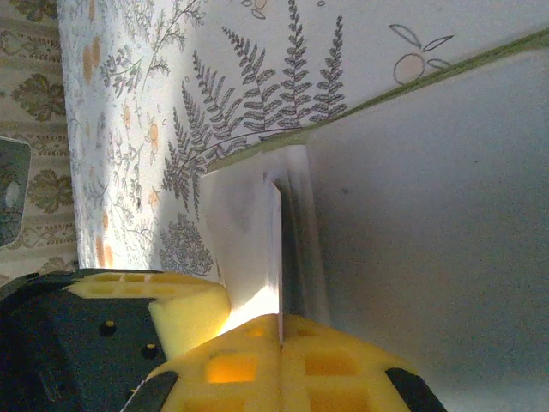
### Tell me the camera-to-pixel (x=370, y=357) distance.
~6.7 centimetres

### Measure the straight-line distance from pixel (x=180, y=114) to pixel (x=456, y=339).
~17.0 centimetres

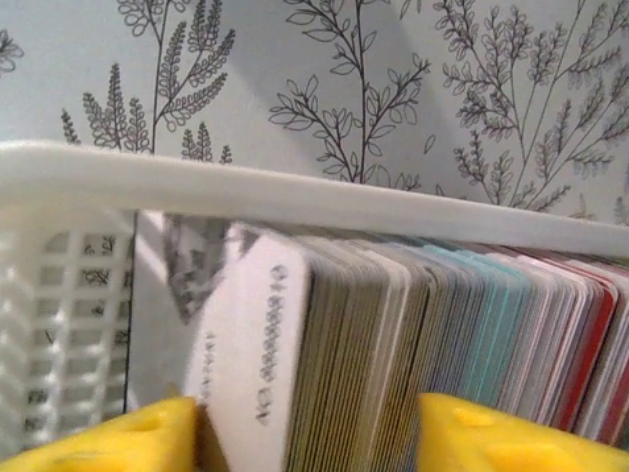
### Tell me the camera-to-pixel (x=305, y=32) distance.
~11.9 centimetres

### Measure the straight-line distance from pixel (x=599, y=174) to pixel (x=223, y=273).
~16.3 centimetres

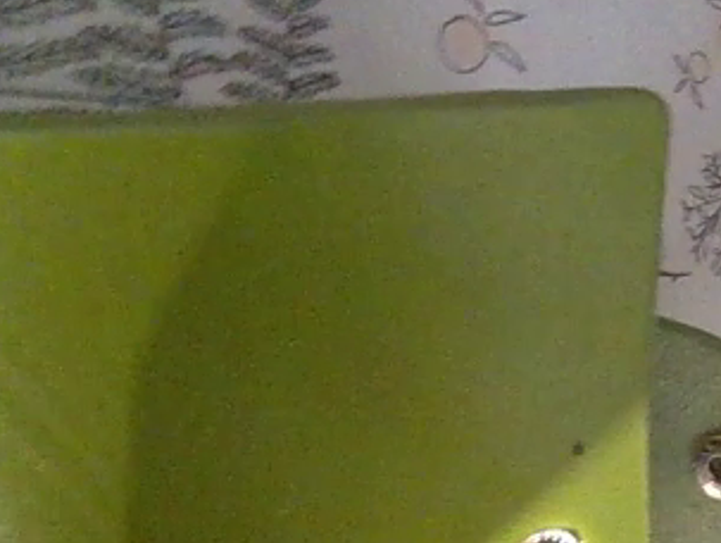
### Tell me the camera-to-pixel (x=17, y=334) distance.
~8.6 centimetres

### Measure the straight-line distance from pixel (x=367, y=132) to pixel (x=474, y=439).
~3.3 centimetres

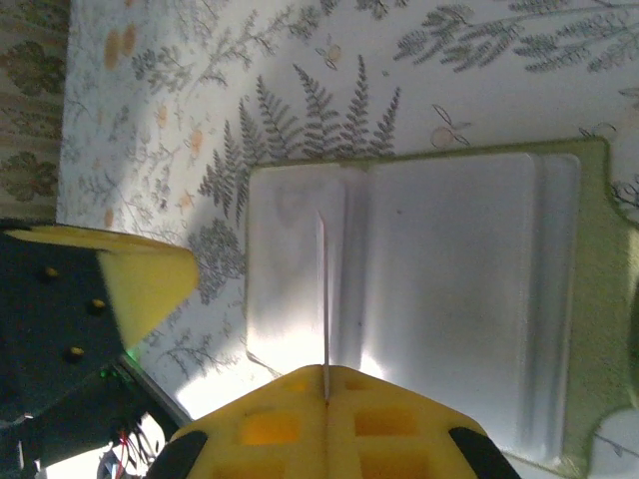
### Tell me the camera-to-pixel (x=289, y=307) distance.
~19.0 centimetres

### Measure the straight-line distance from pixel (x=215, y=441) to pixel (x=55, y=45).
~63.3 centimetres

